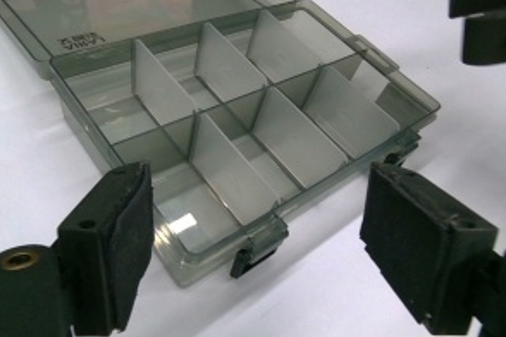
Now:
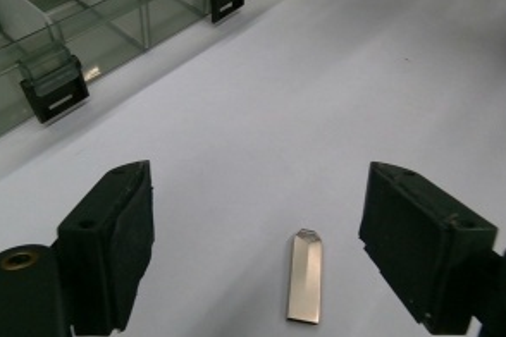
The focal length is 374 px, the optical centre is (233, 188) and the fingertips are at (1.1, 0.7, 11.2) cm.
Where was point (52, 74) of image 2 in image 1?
[268, 246]
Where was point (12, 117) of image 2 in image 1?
[211, 269]
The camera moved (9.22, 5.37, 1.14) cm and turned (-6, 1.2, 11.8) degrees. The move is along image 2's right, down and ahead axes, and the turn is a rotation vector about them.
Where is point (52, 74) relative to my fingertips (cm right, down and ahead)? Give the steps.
Match in image 1: (268, 246)
Lens distortion: small
Corrected for the turn = (268, 246) rotated by (6, -1.2, -11.8) degrees = (267, 199)
Shift in x = 267 - 52 = 215 px
Pixels from centre = 267 - 233 = 34 px
Depth = (focal length * move right - pixels from centre * move ahead) / shift = (374 * 9.22 - 34 * 1.14) / 215 = (3448.28 - 38.76) / 215 = 3409.52 / 215 = 15.9 cm
Right of the camera = (x - centre x) * depth / focal length = (52 - 233) * 15.9 / 374 = -7.7 cm
Down from the camera = (y - centre y) * depth / focal length = (74 - 188) * 15.9 / 374 = -4.8 cm
From the fingertips = (right, down, depth) - fingertips = (-7.7, -4.8, 15.9) - (1.1, 0.7, 11.2) = (-8.8, -5.5, 4.7) cm
Between the fingers? no
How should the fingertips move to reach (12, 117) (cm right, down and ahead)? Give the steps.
Match in image 1: (211, 269)
Lens distortion: small
Corrected for the turn = (211, 269) rotated by (6, -1.2, -11.8) degrees = (216, 233)
Shift in x = 216 - 12 = 204 px
Pixels from centre = 216 - 233 = -17 px
Depth = (focal length * move right - pixels from centre * move ahead) / shift = (374 * 9.22 - (-17) * 1.14) / 204 = (3448.28 - (-19.38)) / 204 = 3467.66 / 204 = 17.0 cm
Right of the camera = (x - centre x) * depth / focal length = (12 - 233) * 17.0 / 374 = -10.0 cm
Down from the camera = (y - centre y) * depth / focal length = (117 - 188) * 17.0 / 374 = -3.2 cm
From the fingertips = (right, down, depth) - fingertips = (-10.0, -3.2, 17.0) - (1.1, 0.7, 11.2) = (-11.1, -3.9, 5.8) cm
Between the fingers? no
